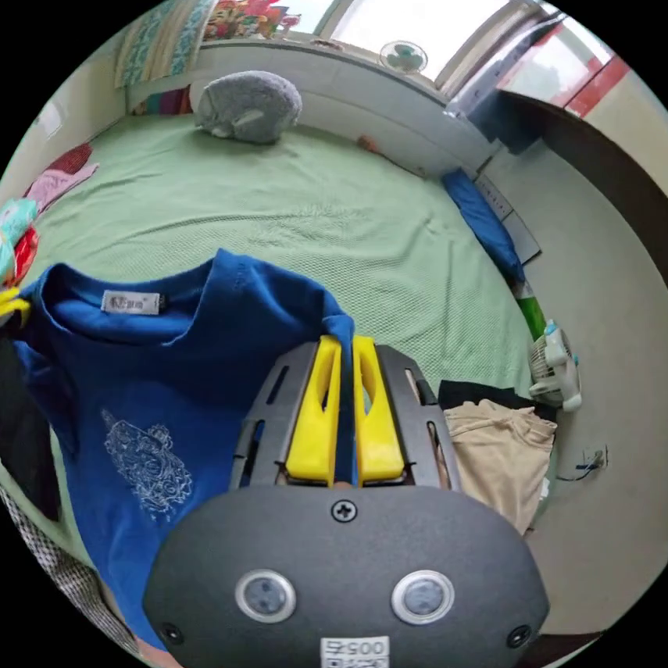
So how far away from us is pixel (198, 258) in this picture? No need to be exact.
Looks like 13 inches.

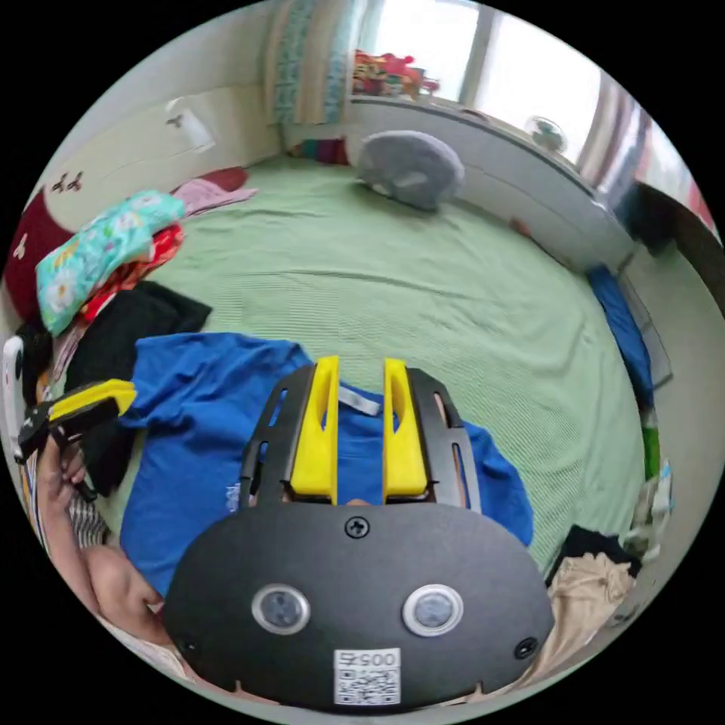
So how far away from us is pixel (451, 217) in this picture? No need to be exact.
Looks like 24 inches.

